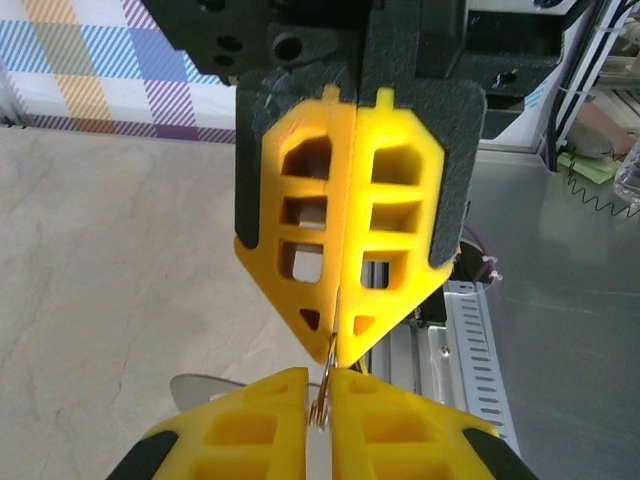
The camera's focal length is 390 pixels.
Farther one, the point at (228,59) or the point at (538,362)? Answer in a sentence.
The farther one is the point at (538,362).
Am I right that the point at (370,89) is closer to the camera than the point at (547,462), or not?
yes
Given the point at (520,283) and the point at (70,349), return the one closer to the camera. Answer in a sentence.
The point at (70,349) is nearer the lens.
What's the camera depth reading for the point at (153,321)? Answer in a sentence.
The depth is 43.3 centimeters.
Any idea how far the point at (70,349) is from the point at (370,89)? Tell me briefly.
About 44.6 centimeters, straight-line.
